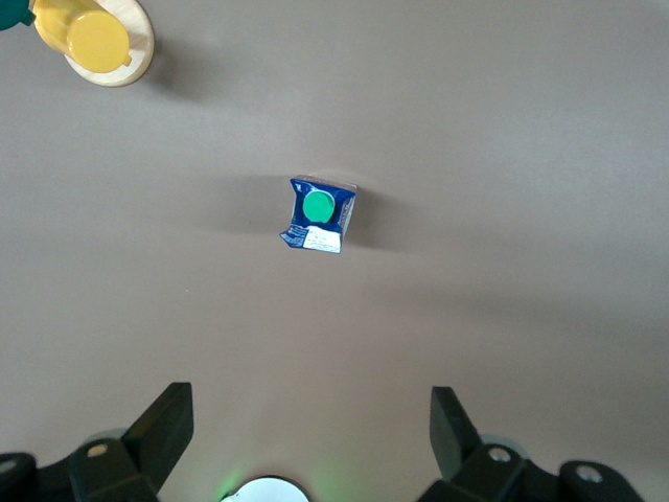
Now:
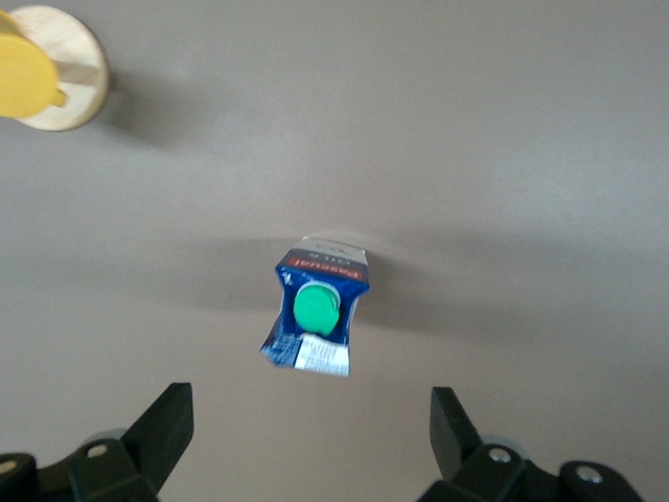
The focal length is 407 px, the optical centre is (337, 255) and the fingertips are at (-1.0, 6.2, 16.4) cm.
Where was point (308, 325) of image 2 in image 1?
[312, 217]
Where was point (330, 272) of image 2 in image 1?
[328, 185]
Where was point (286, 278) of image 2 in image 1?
[298, 187]
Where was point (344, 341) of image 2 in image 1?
[337, 230]
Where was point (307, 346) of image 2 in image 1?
[312, 234]
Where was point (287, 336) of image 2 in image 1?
[298, 226]
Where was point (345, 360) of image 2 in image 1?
[337, 243]
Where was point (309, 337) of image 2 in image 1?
[313, 228]
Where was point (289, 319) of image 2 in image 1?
[299, 214]
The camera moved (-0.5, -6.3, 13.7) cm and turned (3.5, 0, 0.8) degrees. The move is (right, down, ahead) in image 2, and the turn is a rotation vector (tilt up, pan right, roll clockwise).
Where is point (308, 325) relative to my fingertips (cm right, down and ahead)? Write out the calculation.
Same point in image 1: (312, 217)
Lens distortion: small
With the camera's turn undone = (312, 217) rotated by (-3.5, 0, -0.8) degrees = (312, 242)
Shift in y = 242 - 325 = -83 px
Pixels from centre = 242 - 255 = -13 px
Depth = (focal length * move down - pixels from centre * move ahead) / shift = (407 * (-6.3) - (-13) * 13.7) / (-83) = (-2564.1 - (-178.1)) / (-83) = -2386 / (-83) = 28.7 cm
Right of the camera = (x - centre x) * depth / focal length = (308 - 337) * 28.7 / 407 = -2.0 cm
Down from the camera = (y - centre y) * depth / focal length = (325 - 255) * 28.7 / 407 = 4.9 cm
From the fingertips = (right, down, depth) - fingertips = (-2.0, 4.9, 28.7) - (-1.0, 6.2, 16.4) = (-1.0, -1.3, 12.3) cm
Between the fingers? no
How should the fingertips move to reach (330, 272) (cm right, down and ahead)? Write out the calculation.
Same point in image 1: (328, 185)
Lens distortion: small
With the camera's turn undone = (328, 185) rotated by (-3.5, 0, -0.8) degrees = (327, 210)
Shift in y = 210 - 272 = -62 px
Pixels from centre = 210 - 255 = -45 px
Depth = (focal length * move down - pixels from centre * move ahead) / shift = (407 * (-6.3) - (-45) * 13.7) / (-62) = (-2564.1 - (-616.5)) / (-62) = -1947.6 / (-62) = 31.4 cm
Right of the camera = (x - centre x) * depth / focal length = (330 - 337) * 31.4 / 407 = -0.5 cm
Down from the camera = (y - centre y) * depth / focal length = (272 - 255) * 31.4 / 407 = 1.3 cm
From the fingertips = (right, down, depth) - fingertips = (-0.5, 1.3, 31.4) - (-1.0, 6.2, 16.4) = (0.5, -4.9, 15.0) cm
Between the fingers? no
